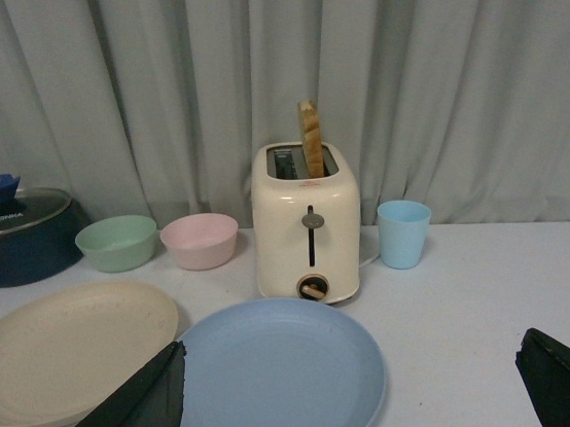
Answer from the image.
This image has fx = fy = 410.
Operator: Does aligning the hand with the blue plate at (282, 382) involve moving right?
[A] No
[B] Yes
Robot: A
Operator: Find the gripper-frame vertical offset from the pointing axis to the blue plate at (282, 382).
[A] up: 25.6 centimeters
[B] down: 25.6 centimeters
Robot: B
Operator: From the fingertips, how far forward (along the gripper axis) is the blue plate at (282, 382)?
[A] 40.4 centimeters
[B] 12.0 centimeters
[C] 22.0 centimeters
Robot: C
